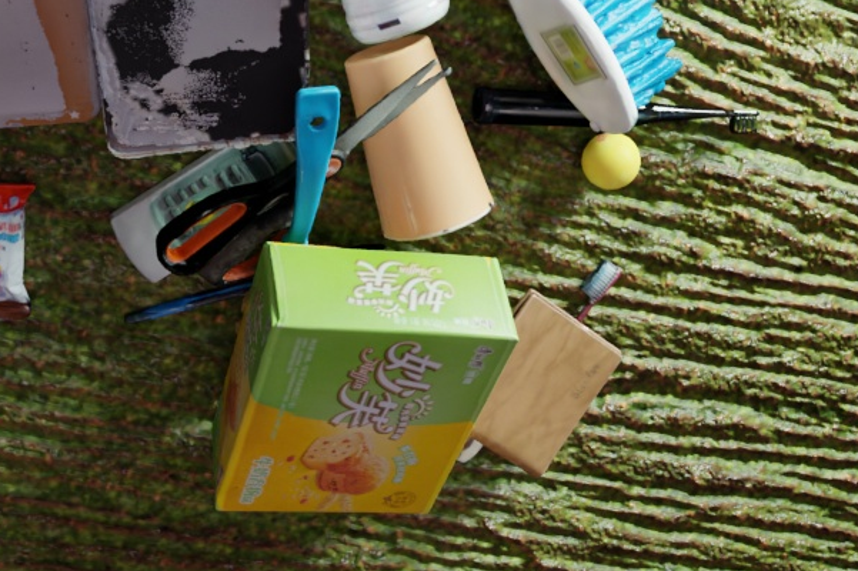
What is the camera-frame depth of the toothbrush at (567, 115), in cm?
92.0
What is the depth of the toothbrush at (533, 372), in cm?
96.7
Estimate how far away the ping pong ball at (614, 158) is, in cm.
92.0
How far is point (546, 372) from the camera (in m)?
0.940
